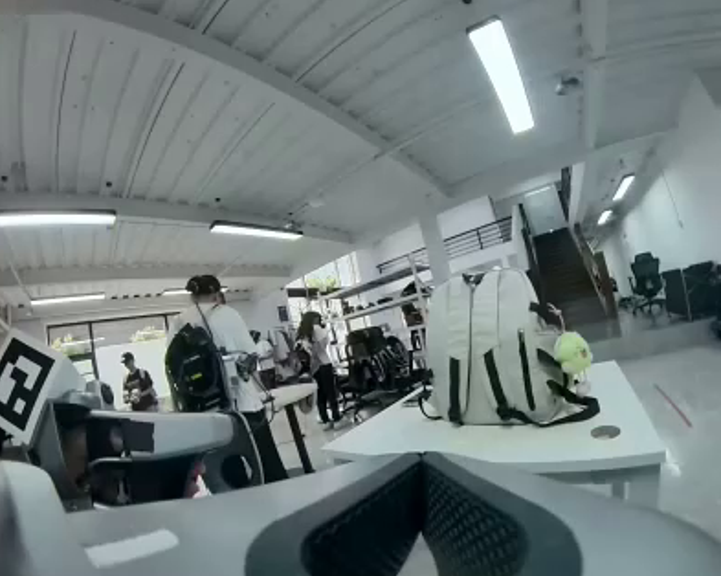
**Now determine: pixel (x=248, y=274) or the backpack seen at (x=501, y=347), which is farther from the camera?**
pixel (x=248, y=274)

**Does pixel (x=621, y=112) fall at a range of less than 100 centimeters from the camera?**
no

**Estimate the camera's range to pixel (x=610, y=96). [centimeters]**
about 176.1 centimeters

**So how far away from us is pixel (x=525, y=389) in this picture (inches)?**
about 19.7 inches

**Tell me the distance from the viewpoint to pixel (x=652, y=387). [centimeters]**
about 146.2 centimeters

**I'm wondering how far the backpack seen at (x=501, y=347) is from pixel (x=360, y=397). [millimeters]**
about 3104 millimeters

